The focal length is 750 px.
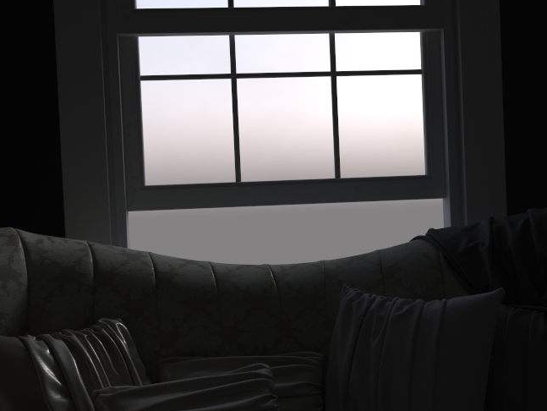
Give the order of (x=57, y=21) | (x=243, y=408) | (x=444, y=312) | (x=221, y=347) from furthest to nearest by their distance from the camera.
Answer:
1. (x=57, y=21)
2. (x=221, y=347)
3. (x=444, y=312)
4. (x=243, y=408)

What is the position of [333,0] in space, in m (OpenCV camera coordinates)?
(0.25, -0.86, 3.18)

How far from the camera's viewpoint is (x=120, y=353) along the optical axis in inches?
89.1

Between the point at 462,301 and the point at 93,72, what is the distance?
172cm

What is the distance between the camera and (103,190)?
9.97 ft

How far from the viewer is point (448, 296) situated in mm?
2569

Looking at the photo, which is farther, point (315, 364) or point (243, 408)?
point (315, 364)

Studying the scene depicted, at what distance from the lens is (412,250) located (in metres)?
2.70

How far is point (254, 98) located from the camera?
10.5ft

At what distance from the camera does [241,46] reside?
3.21 m

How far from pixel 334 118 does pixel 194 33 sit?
26.8 inches

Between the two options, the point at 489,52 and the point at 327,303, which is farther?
the point at 489,52

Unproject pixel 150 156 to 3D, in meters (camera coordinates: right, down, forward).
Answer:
(-0.51, -0.21, 3.17)

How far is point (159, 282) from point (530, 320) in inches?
47.8

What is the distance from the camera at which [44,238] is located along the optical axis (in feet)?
8.37

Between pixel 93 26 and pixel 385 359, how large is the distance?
5.85ft

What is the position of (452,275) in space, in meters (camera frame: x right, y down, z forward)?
(0.62, 0.24, 2.58)

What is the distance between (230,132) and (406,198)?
81cm

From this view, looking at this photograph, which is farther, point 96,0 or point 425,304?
point 96,0

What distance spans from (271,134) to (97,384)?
4.73 feet

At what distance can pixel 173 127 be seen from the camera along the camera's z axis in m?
3.18

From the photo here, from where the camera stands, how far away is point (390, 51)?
3261 millimetres

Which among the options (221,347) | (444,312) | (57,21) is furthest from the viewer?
(57,21)
